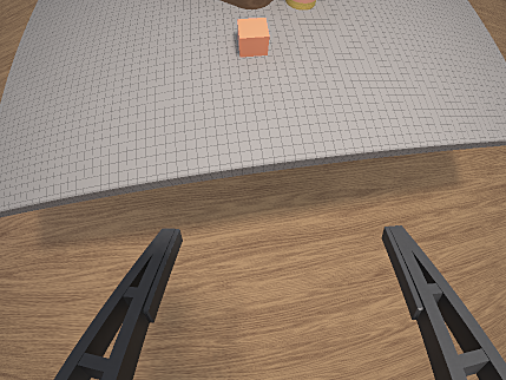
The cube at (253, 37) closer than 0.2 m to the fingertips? no
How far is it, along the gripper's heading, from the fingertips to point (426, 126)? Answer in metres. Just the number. 0.297
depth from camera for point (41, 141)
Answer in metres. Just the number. 0.309
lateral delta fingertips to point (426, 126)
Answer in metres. right by 0.201
